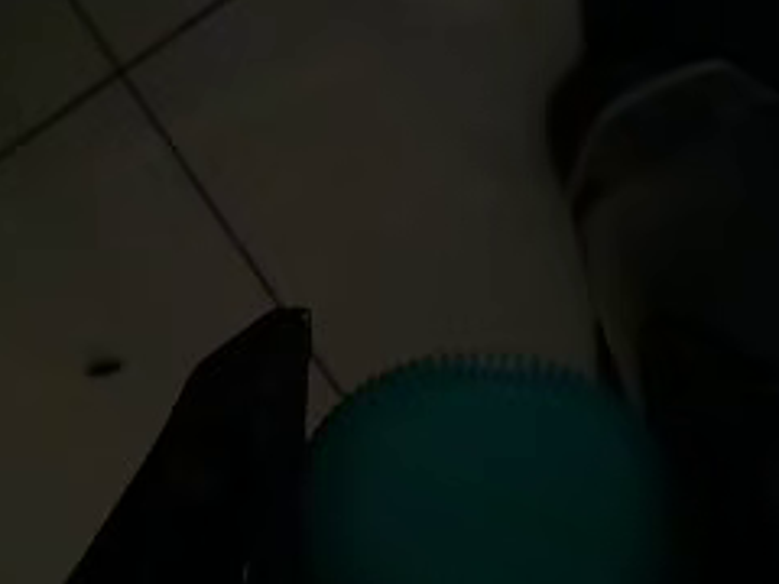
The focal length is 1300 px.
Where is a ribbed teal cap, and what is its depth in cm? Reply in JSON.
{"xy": [485, 540], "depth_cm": 8.7}
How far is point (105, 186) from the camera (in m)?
0.620
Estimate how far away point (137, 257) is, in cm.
62.6
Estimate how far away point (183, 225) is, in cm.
62.1
